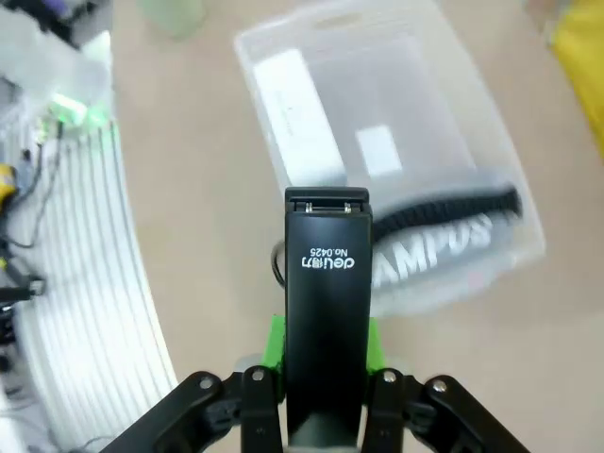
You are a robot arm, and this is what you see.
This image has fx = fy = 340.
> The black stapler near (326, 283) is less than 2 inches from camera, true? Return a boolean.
false
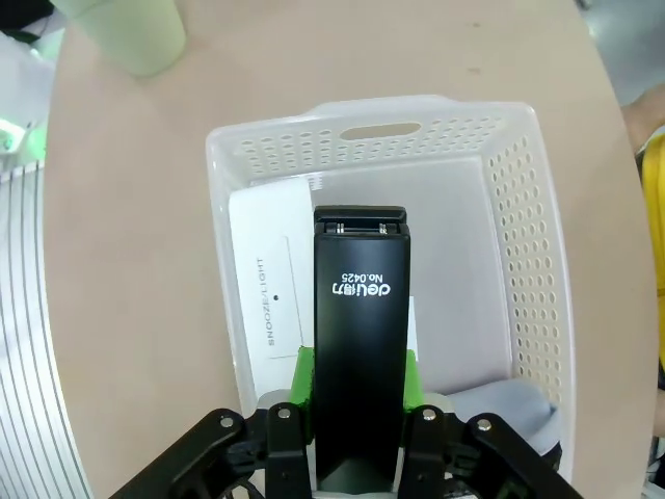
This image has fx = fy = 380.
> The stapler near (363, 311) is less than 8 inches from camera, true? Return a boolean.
true
